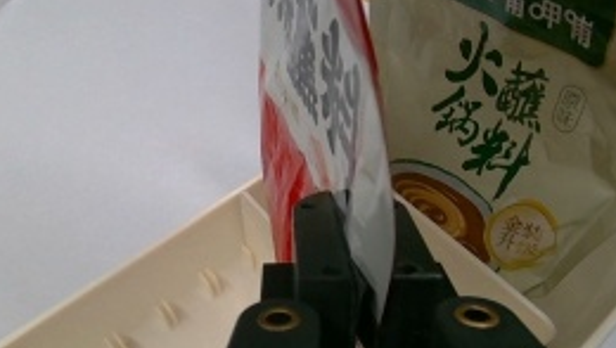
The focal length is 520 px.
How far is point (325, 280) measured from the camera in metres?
0.076

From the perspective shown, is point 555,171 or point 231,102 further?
point 231,102

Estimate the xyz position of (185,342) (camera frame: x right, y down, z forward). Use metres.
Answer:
(-0.057, 0.079, 0.237)

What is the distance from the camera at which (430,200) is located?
22.7 centimetres

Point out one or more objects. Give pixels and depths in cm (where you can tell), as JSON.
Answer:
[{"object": "tan paper sauce pouch", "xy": [531, 93], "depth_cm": 18.2}, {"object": "upright red foil seasoning packet", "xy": [321, 93]}]

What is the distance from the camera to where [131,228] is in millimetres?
284

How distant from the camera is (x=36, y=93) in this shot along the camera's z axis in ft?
1.164

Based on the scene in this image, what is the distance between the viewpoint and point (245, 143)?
1.062 ft

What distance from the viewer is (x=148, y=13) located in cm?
41.3

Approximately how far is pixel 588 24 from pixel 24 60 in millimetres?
370

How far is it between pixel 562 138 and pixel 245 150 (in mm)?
190

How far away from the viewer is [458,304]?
2.89 inches

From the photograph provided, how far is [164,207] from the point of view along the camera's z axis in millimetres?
293

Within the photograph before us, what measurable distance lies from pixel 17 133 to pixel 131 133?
75 mm

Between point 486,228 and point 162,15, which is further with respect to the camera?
point 162,15

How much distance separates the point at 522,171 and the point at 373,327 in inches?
5.40

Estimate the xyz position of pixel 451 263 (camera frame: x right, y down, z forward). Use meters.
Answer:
(0.056, 0.035, 0.200)

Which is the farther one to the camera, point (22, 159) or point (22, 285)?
point (22, 159)
